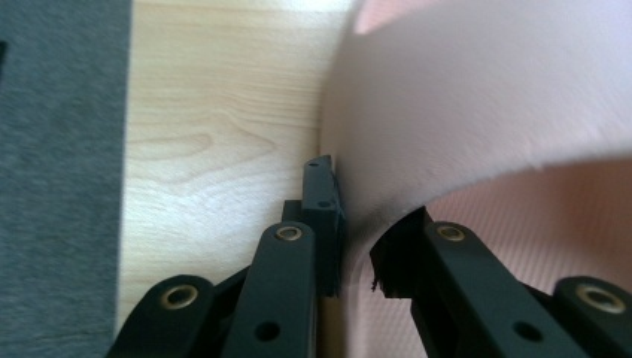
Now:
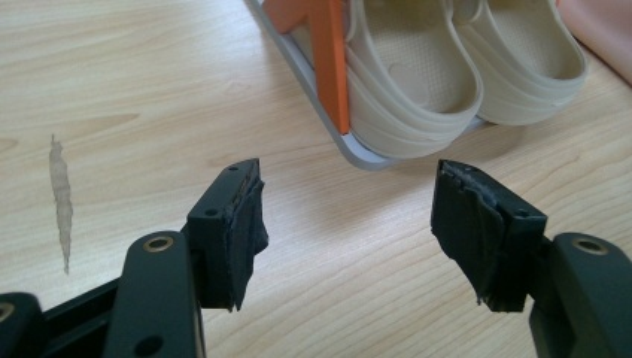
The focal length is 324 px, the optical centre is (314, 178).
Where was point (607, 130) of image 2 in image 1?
out of view
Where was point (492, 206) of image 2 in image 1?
on the gripper
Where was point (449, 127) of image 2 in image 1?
out of view
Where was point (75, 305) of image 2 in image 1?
on the gripper
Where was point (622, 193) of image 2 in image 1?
out of view
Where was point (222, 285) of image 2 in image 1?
on the gripper
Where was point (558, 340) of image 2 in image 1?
on the gripper
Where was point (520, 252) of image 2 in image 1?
on the gripper
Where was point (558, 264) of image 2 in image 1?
on the gripper
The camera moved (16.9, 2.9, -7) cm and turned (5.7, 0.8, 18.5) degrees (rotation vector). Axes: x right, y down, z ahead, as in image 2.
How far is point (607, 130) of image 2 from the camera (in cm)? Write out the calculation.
In image 1: out of view, so can't triangulate
Depth ≈ 31.4 cm
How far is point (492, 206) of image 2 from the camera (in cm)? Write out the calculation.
In image 1: it moves with the camera, so can't triangulate
Depth ≈ 7.7 cm
